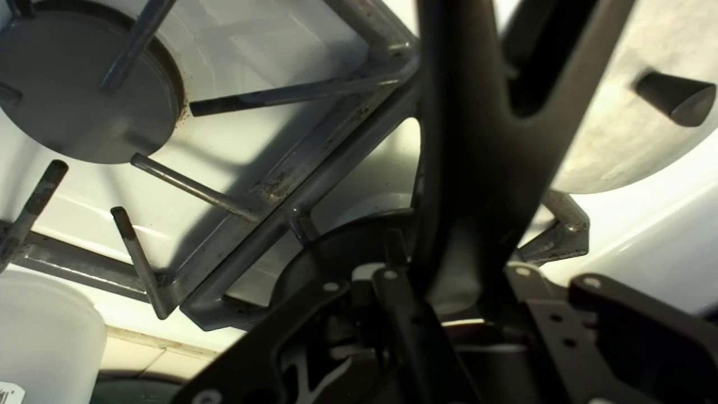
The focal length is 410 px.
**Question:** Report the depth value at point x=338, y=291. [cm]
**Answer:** 11.7 cm or so.

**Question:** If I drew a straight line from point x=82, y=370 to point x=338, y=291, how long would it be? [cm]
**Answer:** Around 25.5 cm, point to point.

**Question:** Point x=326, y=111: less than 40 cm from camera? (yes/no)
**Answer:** Yes

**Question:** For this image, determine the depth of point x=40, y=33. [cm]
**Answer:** 18.1 cm, roughly.

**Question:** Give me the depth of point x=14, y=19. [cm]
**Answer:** Maybe 17.8 cm.

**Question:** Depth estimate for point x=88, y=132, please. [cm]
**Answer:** Close to 21.6 cm.

